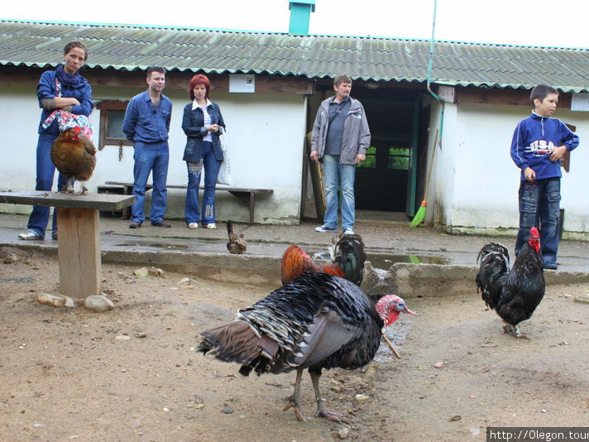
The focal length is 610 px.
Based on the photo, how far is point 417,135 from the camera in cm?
1414

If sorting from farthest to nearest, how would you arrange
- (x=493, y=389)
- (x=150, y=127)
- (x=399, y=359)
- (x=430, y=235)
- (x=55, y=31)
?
(x=55, y=31)
(x=430, y=235)
(x=150, y=127)
(x=399, y=359)
(x=493, y=389)

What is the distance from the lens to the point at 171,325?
5221 millimetres

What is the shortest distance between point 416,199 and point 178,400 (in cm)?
1056

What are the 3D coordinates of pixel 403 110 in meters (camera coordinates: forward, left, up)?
(15.58, -2.80, 2.84)

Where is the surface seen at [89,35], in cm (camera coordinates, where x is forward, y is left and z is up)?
(1372, 459, 417)

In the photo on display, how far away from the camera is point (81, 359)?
14.4 feet

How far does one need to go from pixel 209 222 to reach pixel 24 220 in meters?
3.16

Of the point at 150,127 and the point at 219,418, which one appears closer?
the point at 219,418

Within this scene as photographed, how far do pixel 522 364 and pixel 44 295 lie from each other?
159 inches

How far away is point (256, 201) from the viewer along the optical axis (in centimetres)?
1137

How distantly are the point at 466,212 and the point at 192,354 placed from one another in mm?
7425

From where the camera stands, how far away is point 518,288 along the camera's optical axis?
5281 mm

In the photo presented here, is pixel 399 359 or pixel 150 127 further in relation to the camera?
pixel 150 127

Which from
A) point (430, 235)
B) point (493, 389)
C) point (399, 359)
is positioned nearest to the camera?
point (493, 389)

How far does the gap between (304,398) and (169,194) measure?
752 cm

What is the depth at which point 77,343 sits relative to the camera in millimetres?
4653

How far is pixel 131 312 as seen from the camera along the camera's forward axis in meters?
5.38

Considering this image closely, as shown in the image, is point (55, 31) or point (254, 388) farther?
point (55, 31)

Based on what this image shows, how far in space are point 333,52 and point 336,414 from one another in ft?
33.6

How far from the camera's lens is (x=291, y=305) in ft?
12.5

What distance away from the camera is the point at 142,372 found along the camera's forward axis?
4.33 m

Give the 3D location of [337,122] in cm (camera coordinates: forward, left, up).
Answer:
(954, -67, 154)
